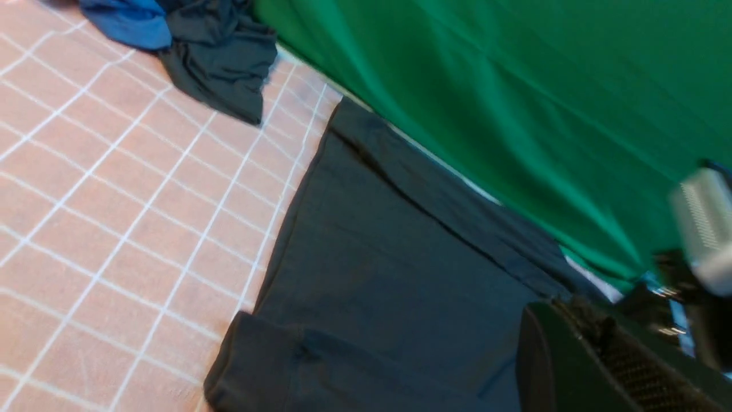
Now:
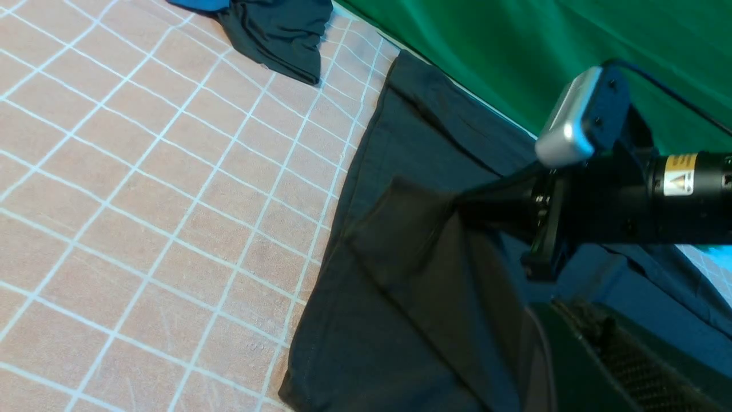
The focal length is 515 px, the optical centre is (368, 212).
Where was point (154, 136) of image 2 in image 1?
[83, 172]
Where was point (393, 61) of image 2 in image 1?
[336, 106]
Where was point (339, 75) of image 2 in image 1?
[282, 117]
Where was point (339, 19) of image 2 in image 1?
[283, 63]
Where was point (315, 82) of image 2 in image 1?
[257, 123]
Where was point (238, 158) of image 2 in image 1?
[172, 196]
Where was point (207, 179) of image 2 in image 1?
[137, 217]
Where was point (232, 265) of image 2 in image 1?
[159, 306]
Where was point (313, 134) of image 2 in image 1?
[252, 173]
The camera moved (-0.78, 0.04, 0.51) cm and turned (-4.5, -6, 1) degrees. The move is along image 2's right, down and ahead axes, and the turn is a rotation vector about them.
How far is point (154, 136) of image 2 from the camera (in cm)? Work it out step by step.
In image 1: (83, 172)
Lens distortion: small
With the camera's turn undone = (83, 172) rotated by (4.5, 6, -1) degrees = (147, 138)
Shift in x = 147 − 154 = -7 px, too small to triangulate
Depth by eye ≈ 40.2 cm
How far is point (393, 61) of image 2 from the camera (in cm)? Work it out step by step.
In image 1: (336, 106)
Lens distortion: small
With the camera's turn undone = (336, 106) rotated by (4.5, 6, -1) degrees = (388, 63)
Shift in x = 388 − 393 = -5 px, too small to triangulate
Depth by eye ≈ 67.2 cm
